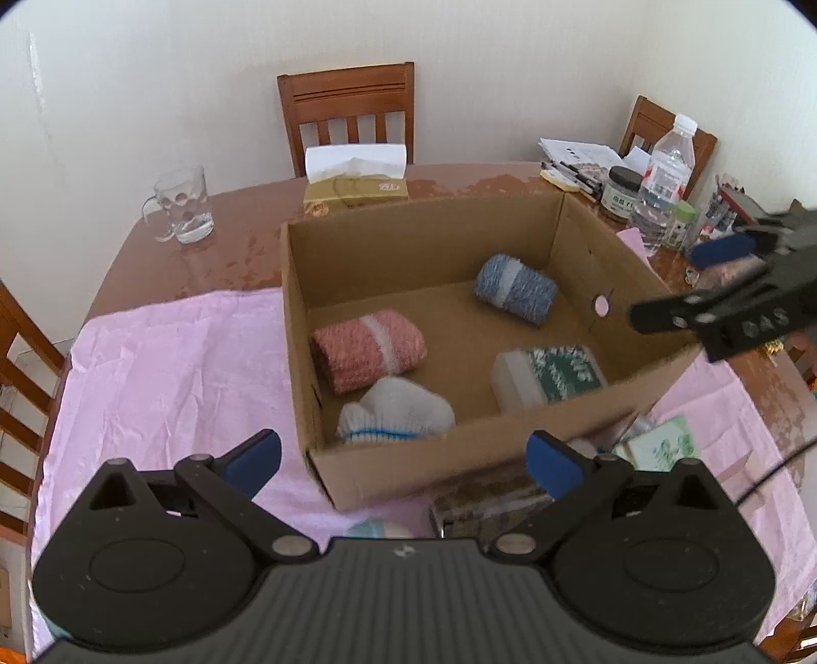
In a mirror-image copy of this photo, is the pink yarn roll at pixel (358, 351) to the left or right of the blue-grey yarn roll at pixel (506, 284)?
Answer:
right
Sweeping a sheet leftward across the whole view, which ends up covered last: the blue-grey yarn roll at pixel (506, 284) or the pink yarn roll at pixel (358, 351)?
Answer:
the pink yarn roll
